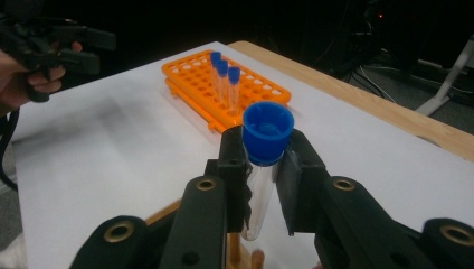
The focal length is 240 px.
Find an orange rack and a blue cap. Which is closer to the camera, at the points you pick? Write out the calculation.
Orange rack: pixel (187, 71), depth: about 46.2 cm
Blue cap: pixel (262, 140), depth: about 7.2 cm
Compare the depths: 7.2 < 46.2
Closer to the camera: blue cap
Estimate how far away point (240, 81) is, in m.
0.43
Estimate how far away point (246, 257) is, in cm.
23.2
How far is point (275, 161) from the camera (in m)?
0.08
